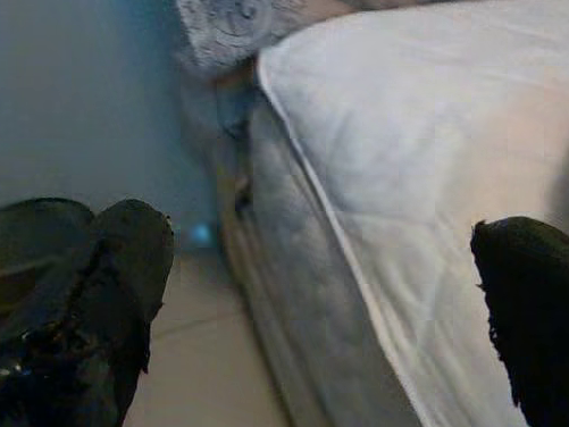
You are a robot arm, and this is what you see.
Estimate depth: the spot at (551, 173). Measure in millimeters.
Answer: About 351 millimetres.
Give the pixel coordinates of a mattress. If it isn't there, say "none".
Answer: (426, 147)
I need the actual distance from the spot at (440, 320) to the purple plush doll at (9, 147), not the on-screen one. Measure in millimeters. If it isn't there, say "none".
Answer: none
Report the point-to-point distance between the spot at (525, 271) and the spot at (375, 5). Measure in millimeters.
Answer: About 599 millimetres.
